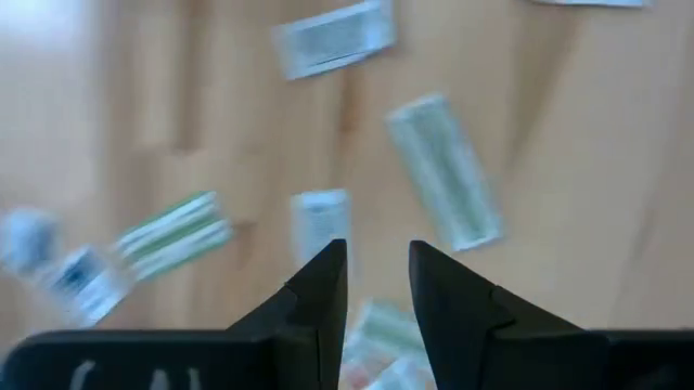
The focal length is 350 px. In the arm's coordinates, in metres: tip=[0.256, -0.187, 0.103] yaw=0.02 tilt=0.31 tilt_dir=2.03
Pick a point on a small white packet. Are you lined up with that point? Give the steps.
Small white packet: pixel (331, 39)
Spot straight below the gripper: (390, 217)
Offset right in the image ≈ -0.033 m
Offset up in the image ≈ 0.102 m
Image right, in the arm's axes = (cos(yaw), sin(yaw)) = (cos(0.02), sin(0.02)) = (1.000, 0.020)
Image up, in the arm's axes = (-sin(yaw), cos(yaw)) = (-0.020, 1.000)
Move = offset right · image right + offset up · image up = -0.033 · (1.000, 0.020) + 0.102 · (-0.020, 1.000) = (-0.035, 0.101) m
New position = tip + move = (0.256, -0.187) + (-0.035, 0.101) = (0.221, -0.086) m
Length of the move = √((-0.035)² + 0.101²) = 0.107 m
Lined up (within 0.02 m)? 0.107 ≥ 0.02, so no
